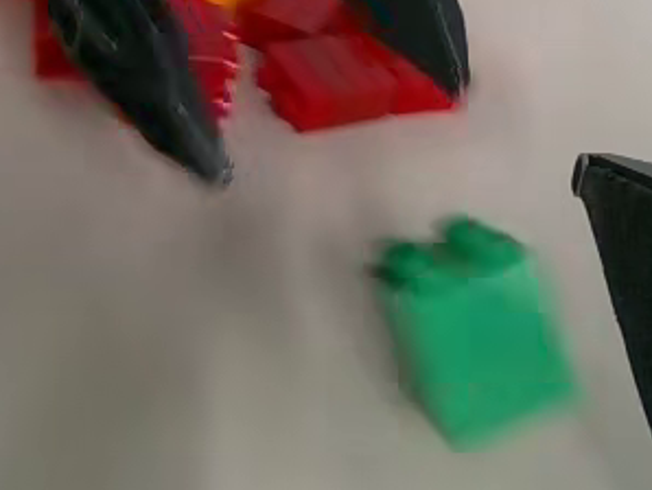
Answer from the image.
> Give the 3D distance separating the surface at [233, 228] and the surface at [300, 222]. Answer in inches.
0.8in.
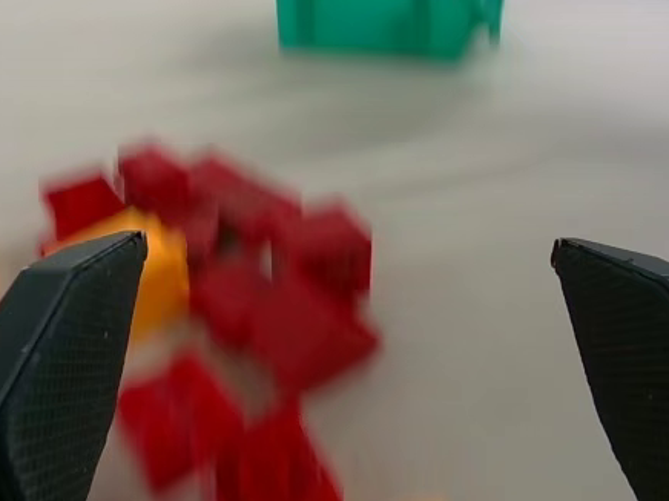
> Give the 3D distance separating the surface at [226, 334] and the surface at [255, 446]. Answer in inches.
2.5in.
